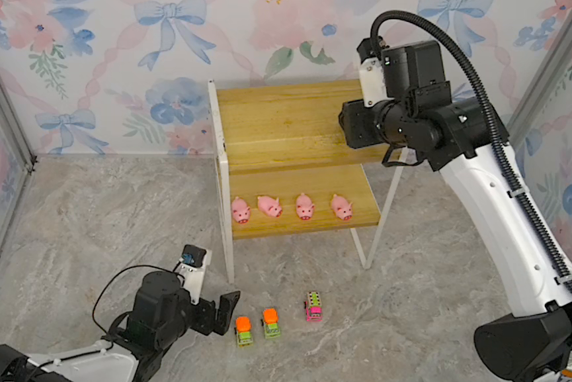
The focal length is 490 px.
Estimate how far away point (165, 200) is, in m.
1.145
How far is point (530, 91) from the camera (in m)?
1.086
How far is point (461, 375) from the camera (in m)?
0.888
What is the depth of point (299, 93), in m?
0.860
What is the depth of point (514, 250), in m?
0.504
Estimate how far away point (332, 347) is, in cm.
92.2
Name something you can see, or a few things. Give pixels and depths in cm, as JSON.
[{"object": "pink green toy truck", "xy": [315, 313], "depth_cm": 93.9}, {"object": "pink toy pig", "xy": [341, 207], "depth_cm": 89.7}, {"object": "white frame wooden shelf", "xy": [287, 168], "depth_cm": 76.8}]
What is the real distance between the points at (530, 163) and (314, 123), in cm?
65.5
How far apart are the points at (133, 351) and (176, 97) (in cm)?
63.8
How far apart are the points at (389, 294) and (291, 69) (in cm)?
51.8
